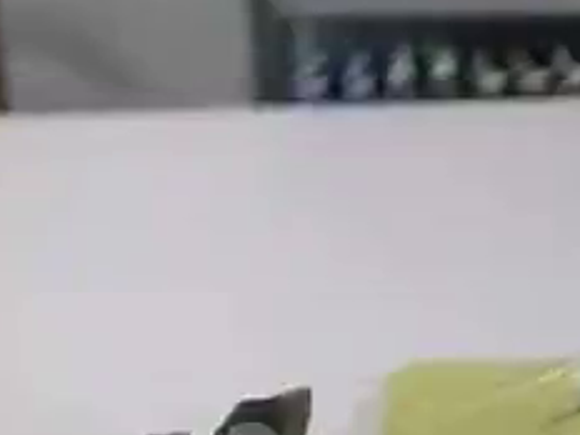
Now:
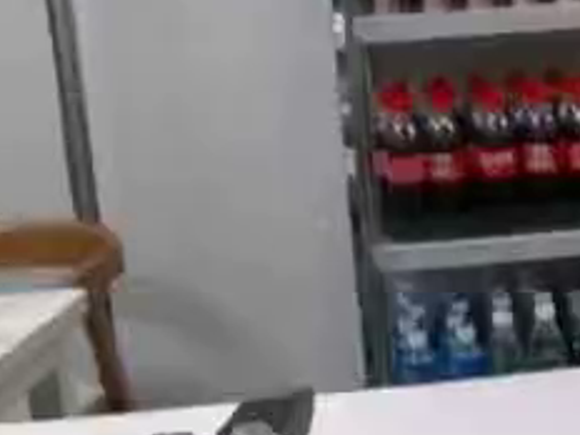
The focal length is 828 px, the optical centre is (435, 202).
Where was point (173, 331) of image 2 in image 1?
[66, 66]
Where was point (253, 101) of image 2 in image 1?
out of view
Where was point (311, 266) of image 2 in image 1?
[213, 8]
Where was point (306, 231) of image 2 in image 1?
out of view
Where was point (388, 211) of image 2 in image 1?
out of view
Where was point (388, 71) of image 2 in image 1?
out of view
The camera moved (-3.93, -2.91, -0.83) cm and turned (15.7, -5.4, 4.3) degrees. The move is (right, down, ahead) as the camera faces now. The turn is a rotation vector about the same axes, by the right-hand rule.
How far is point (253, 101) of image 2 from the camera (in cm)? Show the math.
In image 1: out of view, so can't triangulate
Depth by eye ≈ 181.8 cm
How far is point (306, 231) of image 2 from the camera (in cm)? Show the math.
In image 1: out of view, so can't triangulate
Depth by eye ≈ 187.0 cm
